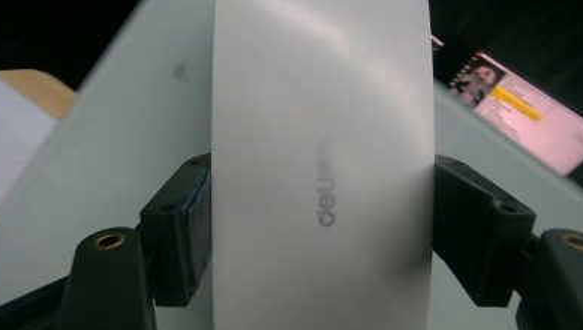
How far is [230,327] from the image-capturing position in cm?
8.9

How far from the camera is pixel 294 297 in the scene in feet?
0.291

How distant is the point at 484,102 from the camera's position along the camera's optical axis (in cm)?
140.5

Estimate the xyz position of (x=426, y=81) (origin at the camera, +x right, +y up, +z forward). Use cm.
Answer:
(3.8, 2.3, 9.0)

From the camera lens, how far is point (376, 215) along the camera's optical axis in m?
0.088

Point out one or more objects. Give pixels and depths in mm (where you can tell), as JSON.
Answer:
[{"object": "eraser", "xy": [322, 137], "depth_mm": 88}, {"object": "board", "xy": [119, 128]}]

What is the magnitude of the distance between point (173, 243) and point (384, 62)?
0.232 ft

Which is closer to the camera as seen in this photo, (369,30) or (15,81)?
(369,30)

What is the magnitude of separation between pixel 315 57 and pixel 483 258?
6.4 cm

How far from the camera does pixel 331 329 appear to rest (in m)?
0.089

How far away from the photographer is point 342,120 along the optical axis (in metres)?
0.088

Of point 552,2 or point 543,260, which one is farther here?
point 552,2

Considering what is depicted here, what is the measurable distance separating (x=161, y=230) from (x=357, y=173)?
0.166ft

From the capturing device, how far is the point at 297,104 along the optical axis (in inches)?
3.46

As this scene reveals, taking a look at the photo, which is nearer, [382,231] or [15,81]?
[382,231]

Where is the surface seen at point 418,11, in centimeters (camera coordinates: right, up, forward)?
(3.6, 4.4, 9.2)

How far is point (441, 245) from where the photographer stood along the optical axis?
8.7 centimetres

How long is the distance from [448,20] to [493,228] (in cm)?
199.2
